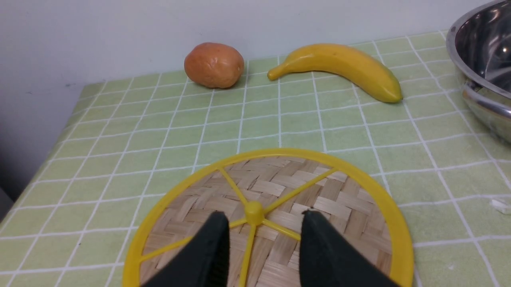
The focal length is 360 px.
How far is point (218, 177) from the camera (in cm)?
33.3
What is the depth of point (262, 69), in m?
0.495
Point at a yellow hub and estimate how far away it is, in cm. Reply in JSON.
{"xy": [254, 210], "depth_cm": 27.8}
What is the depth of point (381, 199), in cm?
27.8
